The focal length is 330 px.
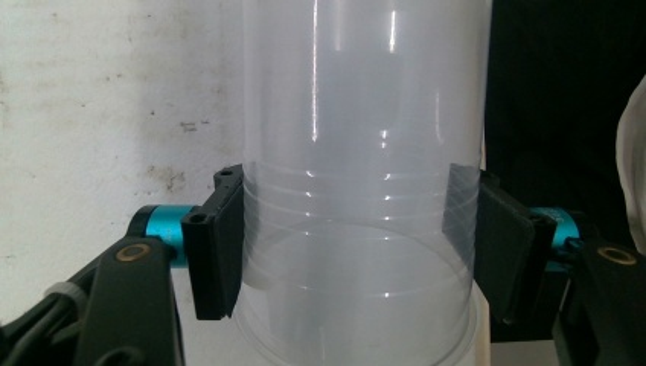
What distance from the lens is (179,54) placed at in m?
0.184

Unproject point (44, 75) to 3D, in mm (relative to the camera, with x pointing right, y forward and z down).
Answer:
(-153, 180, -59)

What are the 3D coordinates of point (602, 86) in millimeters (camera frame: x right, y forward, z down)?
(273, 321, -95)

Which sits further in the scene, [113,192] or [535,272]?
[113,192]

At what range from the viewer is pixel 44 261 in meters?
0.181

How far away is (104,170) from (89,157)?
1.1cm

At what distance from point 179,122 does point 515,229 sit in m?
0.171

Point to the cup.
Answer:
[358,153]

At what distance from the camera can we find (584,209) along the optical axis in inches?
13.29

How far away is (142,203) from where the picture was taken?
184 mm

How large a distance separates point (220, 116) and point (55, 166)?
0.309 feet

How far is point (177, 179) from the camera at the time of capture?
185 millimetres

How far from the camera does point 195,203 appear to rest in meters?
0.185

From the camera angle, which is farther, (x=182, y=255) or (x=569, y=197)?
(x=569, y=197)

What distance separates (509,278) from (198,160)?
160mm

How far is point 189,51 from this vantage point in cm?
18.4

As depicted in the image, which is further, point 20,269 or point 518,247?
point 20,269

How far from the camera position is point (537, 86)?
1.066 ft
